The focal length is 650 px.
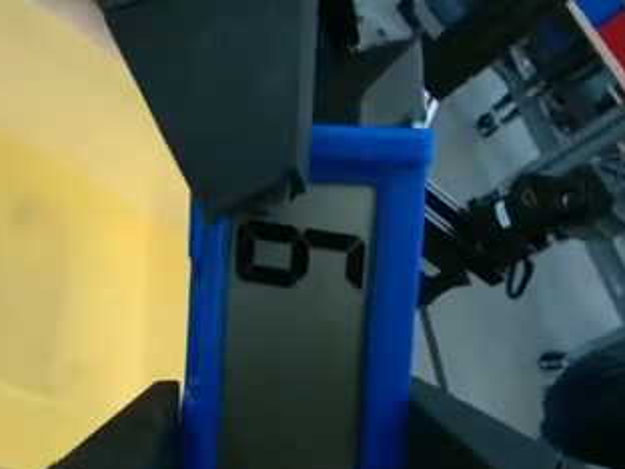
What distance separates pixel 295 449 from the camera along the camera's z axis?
9.3 cm

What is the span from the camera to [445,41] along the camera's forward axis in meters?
0.535

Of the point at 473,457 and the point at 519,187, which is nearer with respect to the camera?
the point at 473,457

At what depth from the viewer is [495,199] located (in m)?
0.746

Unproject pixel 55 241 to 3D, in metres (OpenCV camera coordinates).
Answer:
(-0.125, 0.003, 0.303)

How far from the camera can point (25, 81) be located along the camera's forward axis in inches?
11.63

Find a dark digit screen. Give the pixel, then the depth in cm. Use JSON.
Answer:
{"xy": [299, 339], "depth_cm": 9.4}

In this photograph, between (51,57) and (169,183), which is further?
(169,183)

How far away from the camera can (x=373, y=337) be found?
0.093 meters

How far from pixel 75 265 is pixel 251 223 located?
237mm

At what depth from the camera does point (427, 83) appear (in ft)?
1.863

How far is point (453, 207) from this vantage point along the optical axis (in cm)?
75.0

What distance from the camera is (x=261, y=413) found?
0.306 ft

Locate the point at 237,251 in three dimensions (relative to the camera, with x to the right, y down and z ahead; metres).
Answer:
(-0.011, 0.003, 0.094)

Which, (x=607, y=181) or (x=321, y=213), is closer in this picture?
(x=321, y=213)

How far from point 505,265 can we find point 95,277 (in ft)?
1.748

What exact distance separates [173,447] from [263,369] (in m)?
0.017
